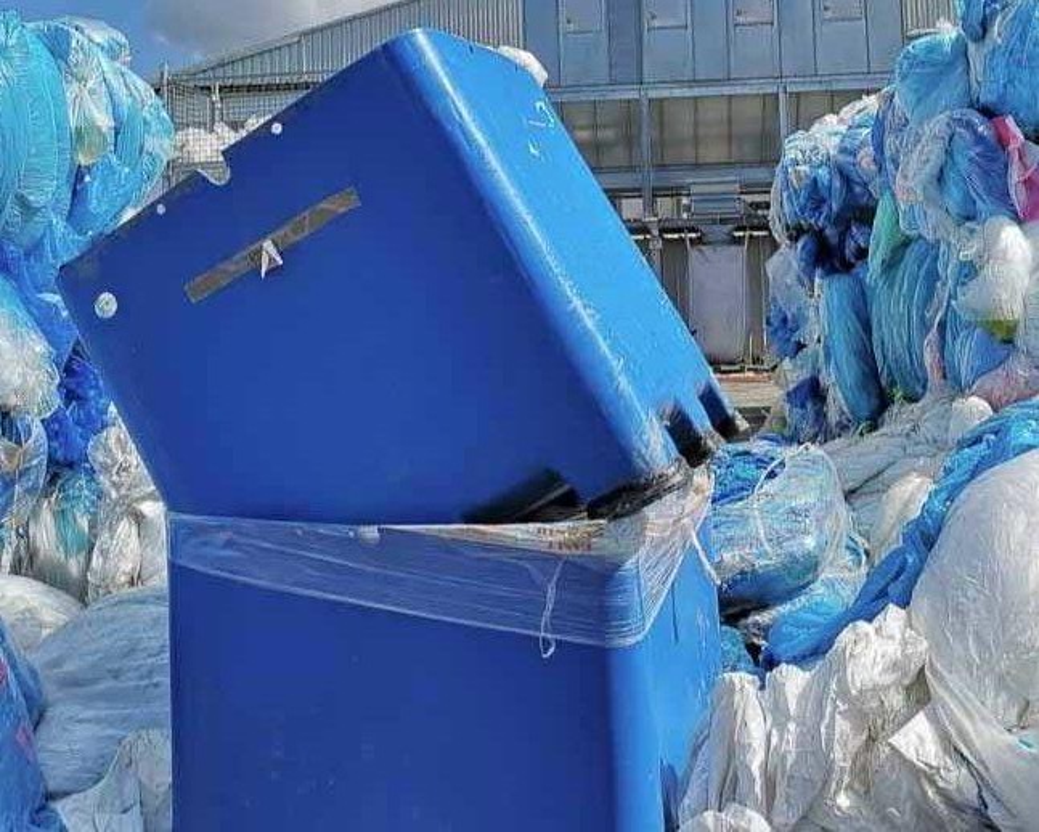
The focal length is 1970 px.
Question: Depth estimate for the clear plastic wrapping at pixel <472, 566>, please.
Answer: ~437 cm

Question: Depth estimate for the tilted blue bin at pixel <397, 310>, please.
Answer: ~433 cm

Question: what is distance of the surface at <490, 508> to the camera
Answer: ~435 cm

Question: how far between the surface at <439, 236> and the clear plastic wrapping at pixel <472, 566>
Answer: ~73 cm

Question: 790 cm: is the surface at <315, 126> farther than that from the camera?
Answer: no

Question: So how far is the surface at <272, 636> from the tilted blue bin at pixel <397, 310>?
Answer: ~82 cm

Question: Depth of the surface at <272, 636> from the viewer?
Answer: ~452 cm

